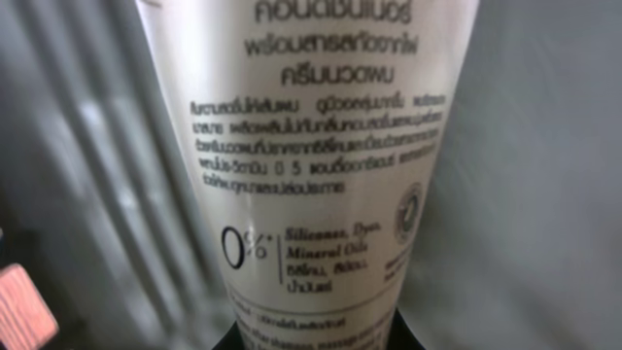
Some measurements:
Looking at this photo, what's the depth of point (61, 140)? Round it. Don't use digits.
=> four inches
Estimate depth: point (497, 267). Round it. Don't use digits.
=> four inches
Quick one: depth of point (21, 175)? Round it. Don't use digits.
=> four inches
Tell me how far into the scene point (603, 117) sits, measured from the camera. Round it. Don't use digits.
=> three inches
Judging from the image, how far is point (21, 175) from point (446, 164)? Round it. Don't use digits.
=> five inches
Distance of point (479, 29) from the lens? Round it. Don't use digits.
=> three inches
What's the camera depth reading for point (88, 334)? Round it. Don't use digits.
=> four inches
